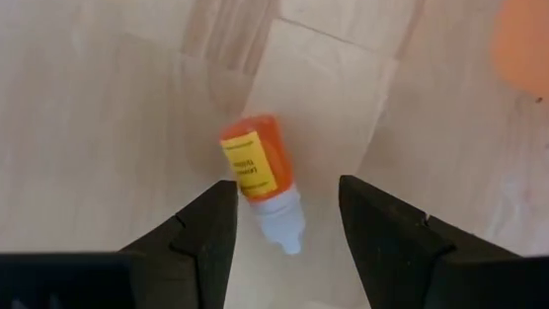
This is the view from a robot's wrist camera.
Please work out how wide the small bottle at (251,137) is. (Unit: mm) 17
Say the depth of the small bottle at (251,137). (Unit: mm) 99
The small bottle at (251,137): how long in mm? 51
